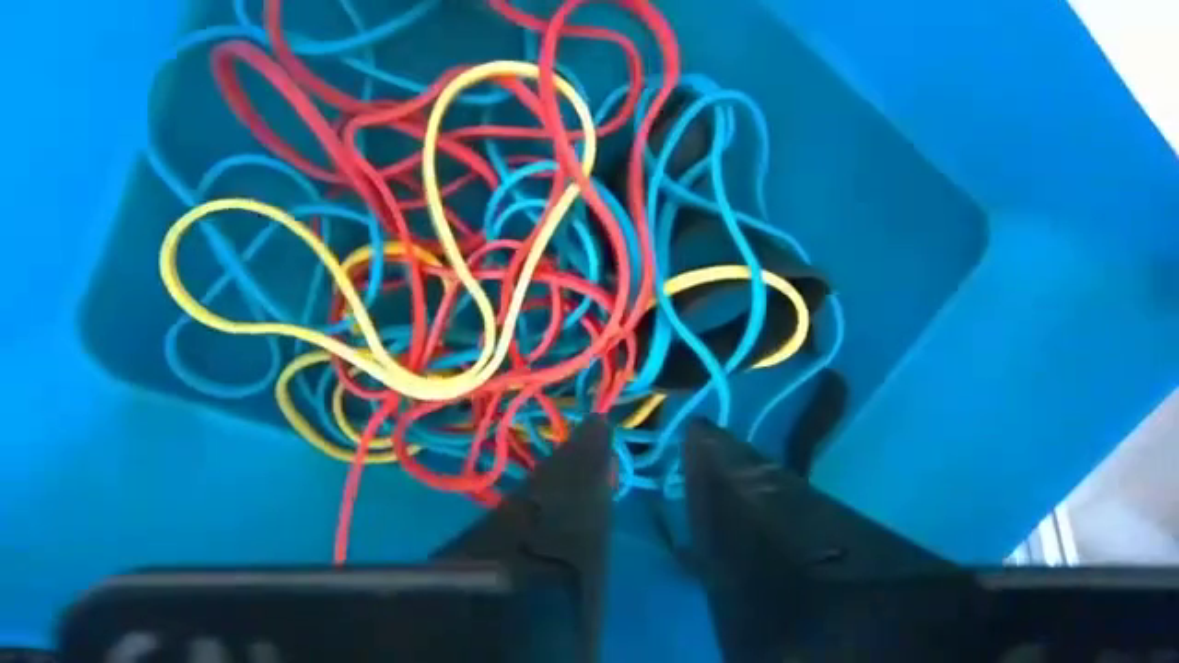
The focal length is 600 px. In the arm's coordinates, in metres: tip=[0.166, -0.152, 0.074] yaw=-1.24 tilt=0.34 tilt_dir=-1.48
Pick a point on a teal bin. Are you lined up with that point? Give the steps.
Teal bin: at (977, 172)
Where the gripper would land: (575, 340)
Error right in the image: about 0.134 m
Error up in the image: about 0.032 m
Image right, in the arm's axes = (cos(yaw), sin(yaw)) = (cos(-1.24), sin(-1.24)) = (0.325, -0.946)
Image up, in the arm's axes = (-sin(yaw), cos(yaw)) = (0.946, 0.325)
Move = error right * image right + error up * image up = 0.134 * (0.325, -0.946) + 0.032 * (0.946, 0.325) = (0.074, -0.116) m
Target = tip + move = (0.166, -0.152) + (0.074, -0.116) = (0.240, -0.268) m
Length of the move = sqrt(0.074^2 + (-0.116)^2) = 0.138 m
Lined up (within 0.02 m)? 0.138 >= 0.02, so no
